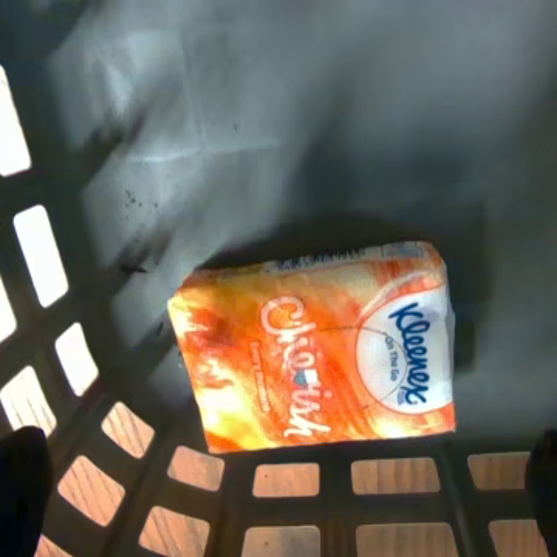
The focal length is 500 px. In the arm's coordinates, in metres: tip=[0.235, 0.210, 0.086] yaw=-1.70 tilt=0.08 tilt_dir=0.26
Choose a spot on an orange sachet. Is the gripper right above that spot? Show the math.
Orange sachet: pixel (314, 333)
Spot straight below the gripper: (287, 346)
Error right in the image ≈ 0.007 m
Error up in the image ≈ 0.004 m
Image right, in the arm's axes = (cos(yaw), sin(yaw)) = (cos(-1.70), sin(-1.70)) = (-0.129, -0.992)
Image up, in the arm's axes = (-sin(yaw), cos(yaw)) = (0.992, -0.129)
Move = error right × image right + error up × image up = 0.007 × (-0.129, -0.992) + 0.004 × (0.992, -0.129) = (0.003, -0.007) m
New position = tip + move = (0.235, 0.210) + (0.003, -0.007) = (0.238, 0.203) m
Length of the move = √(0.003² + (-0.007)²) = 0.008 m
Lined up (within 0.02 m)? 0.008 < 0.02, so yes
